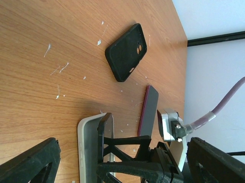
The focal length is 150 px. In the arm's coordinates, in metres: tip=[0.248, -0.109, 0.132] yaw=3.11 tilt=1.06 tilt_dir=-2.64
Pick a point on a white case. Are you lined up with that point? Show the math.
White case: at (87, 149)
Spot straight below the gripper: (28, 125)
Error right in the image ≈ 0.077 m
Error up in the image ≈ -0.047 m
Image right, in the arm's axes = (cos(yaw), sin(yaw)) = (cos(3.11), sin(3.11)) = (-1.000, 0.032)
Image up, in the arm's axes = (-sin(yaw), cos(yaw)) = (-0.032, -1.000)
Move = error right × image right + error up × image up = 0.077 × (-1.000, 0.032) + (-0.047) × (-0.032, -1.000) = (-0.075, 0.049) m
Goal = tip + move = (0.248, -0.109) + (-0.075, 0.049) = (0.173, -0.060) m
Distance to move = √((-0.075)² + 0.049²) = 0.090 m
Lined up (within 0.02 m)? 0.090 ≥ 0.02, so no
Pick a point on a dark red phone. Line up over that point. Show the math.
Dark red phone: at (149, 110)
Spot straight below the gripper: (28, 125)
Error right in the image ≈ 0.304 m
Error up in the image ≈ -0.007 m, ignoring height (the point only appears above the landing spot because of the viewpoint)
Image right, in the arm's axes = (cos(yaw), sin(yaw)) = (cos(3.11), sin(3.11)) = (-1.000, 0.032)
Image up, in the arm's axes = (-sin(yaw), cos(yaw)) = (-0.032, -1.000)
Move = error right × image right + error up × image up = 0.304 × (-1.000, 0.032) + (-0.007) × (-0.032, -1.000) = (-0.304, 0.017) m
Goal = tip + move = (0.248, -0.109) + (-0.304, 0.017) = (-0.056, -0.092) m
Distance to move = √((-0.304)² + 0.017²) = 0.304 m
Lined up before moving (within 0.02 m)? 0.304 ≥ 0.02, so no
